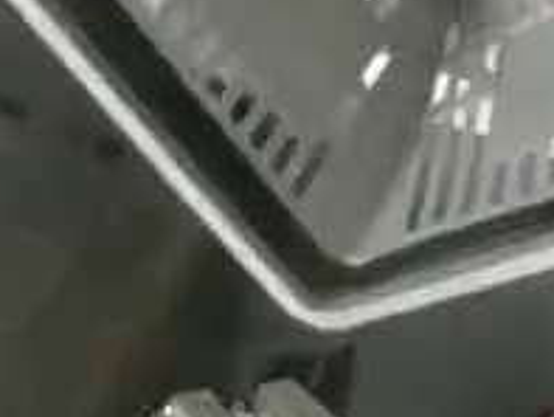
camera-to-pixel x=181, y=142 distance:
43.9 cm.
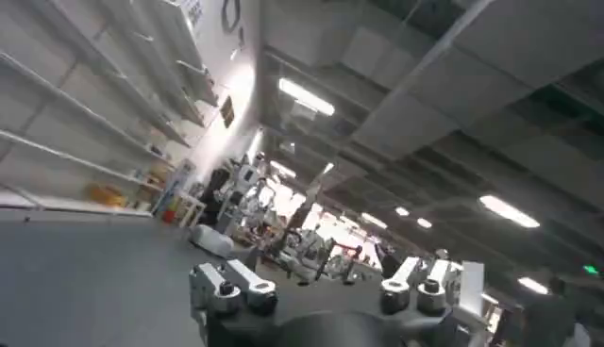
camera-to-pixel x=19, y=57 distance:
152.2 cm.
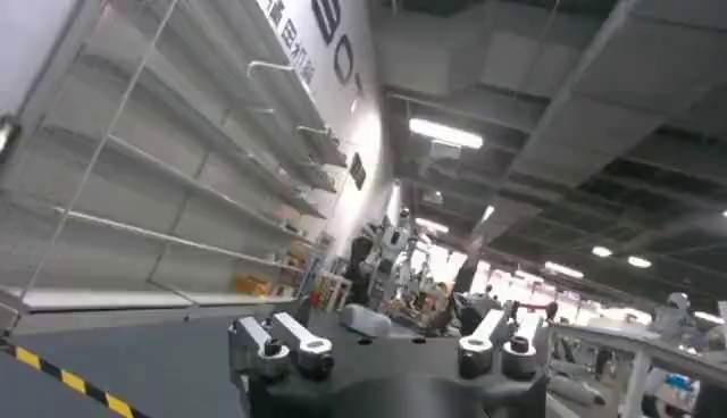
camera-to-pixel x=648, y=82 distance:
338.0 cm.
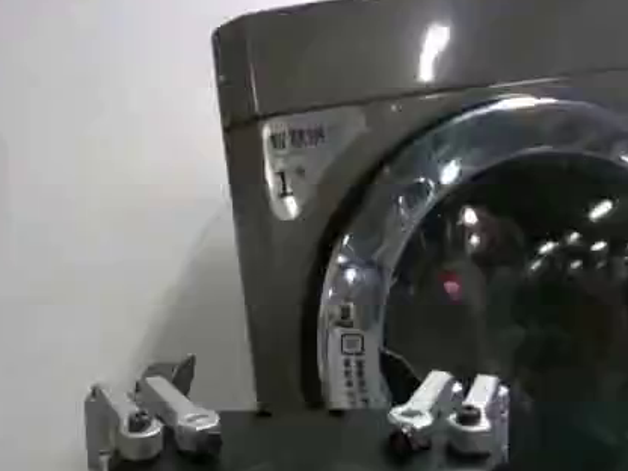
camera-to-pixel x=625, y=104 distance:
63.4 cm.
